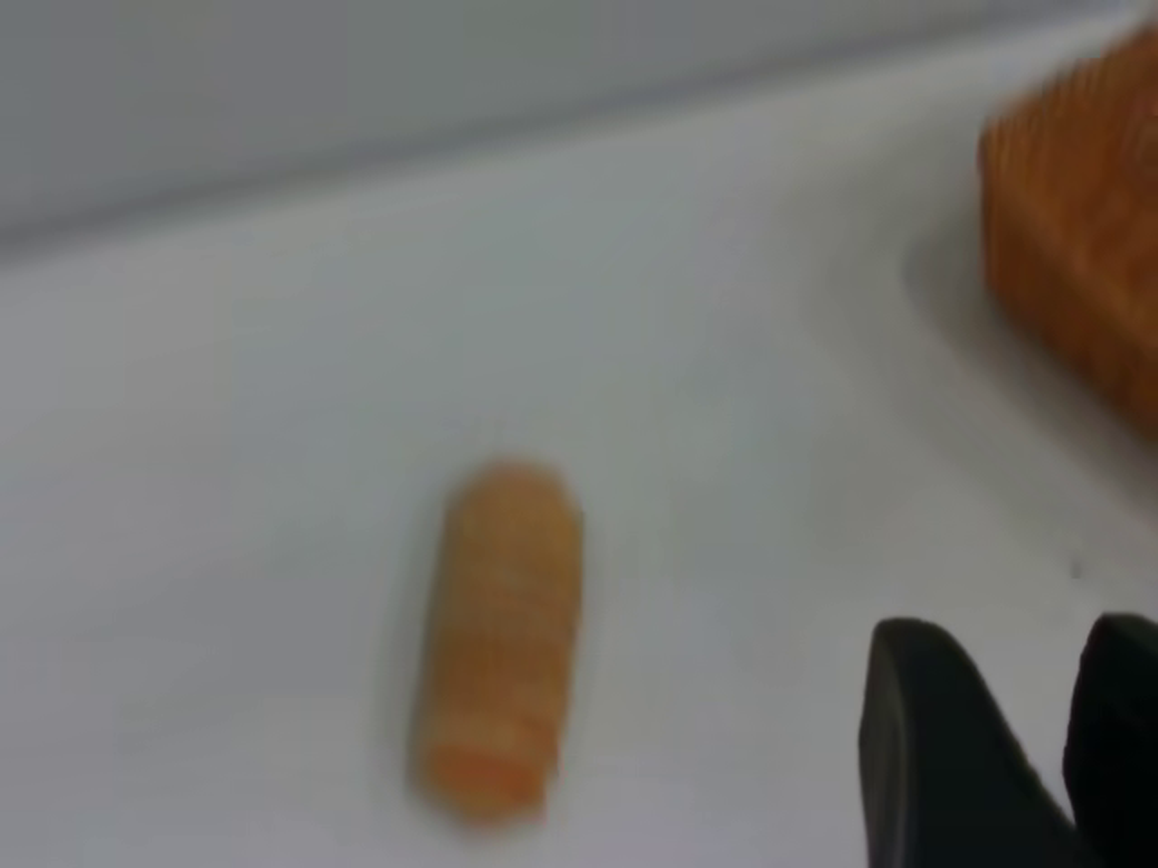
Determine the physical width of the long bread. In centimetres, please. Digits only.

6.0

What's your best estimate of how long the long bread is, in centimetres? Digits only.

15.2

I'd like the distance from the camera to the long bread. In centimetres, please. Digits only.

43.4

